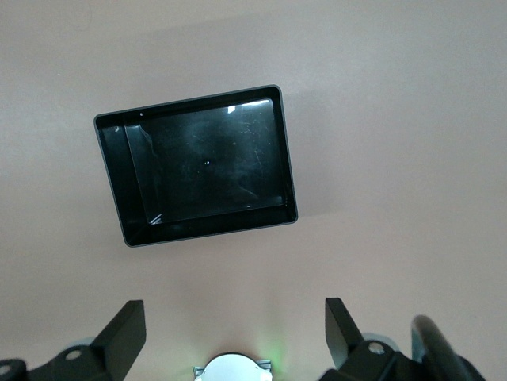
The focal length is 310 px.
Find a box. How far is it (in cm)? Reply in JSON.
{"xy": [111, 159], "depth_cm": 55.4}
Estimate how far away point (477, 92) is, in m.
0.595
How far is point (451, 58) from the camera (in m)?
0.583
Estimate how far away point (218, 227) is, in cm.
58.4
